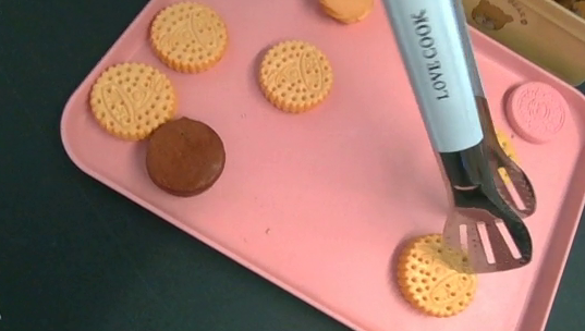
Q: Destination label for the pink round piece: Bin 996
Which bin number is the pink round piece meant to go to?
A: Bin 996
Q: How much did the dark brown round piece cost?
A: I can't tell from the photo.
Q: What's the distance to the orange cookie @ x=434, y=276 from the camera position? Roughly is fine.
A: 275 millimetres
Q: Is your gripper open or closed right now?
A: It looks open.
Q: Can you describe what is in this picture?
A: Tongs with slotted tips reach over a pink tray holding several round golden cookies, a dark brown round one and a pink round one, with part of a tan container at the top right.
